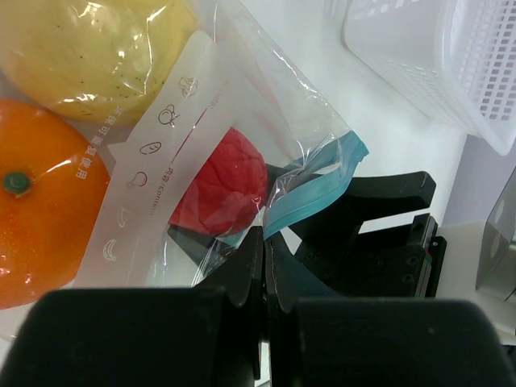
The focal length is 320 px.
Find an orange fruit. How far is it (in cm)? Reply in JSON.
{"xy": [49, 205], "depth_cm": 13.0}
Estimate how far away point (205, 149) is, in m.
0.15
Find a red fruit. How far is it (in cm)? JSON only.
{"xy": [221, 203], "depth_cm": 15.9}
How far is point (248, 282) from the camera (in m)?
0.08
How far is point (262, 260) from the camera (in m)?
0.10
